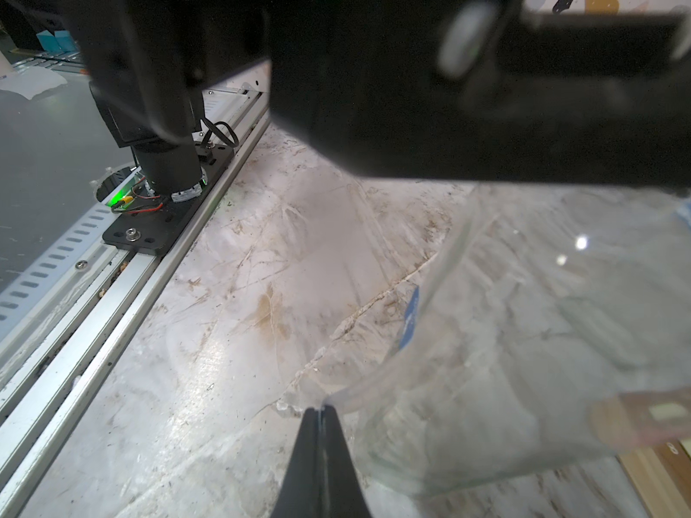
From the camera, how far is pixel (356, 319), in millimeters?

About 267 mm from the camera.

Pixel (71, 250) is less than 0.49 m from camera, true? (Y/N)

Y

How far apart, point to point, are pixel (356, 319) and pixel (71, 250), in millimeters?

About 297 mm, straight-line.

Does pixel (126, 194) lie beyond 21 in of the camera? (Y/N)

N

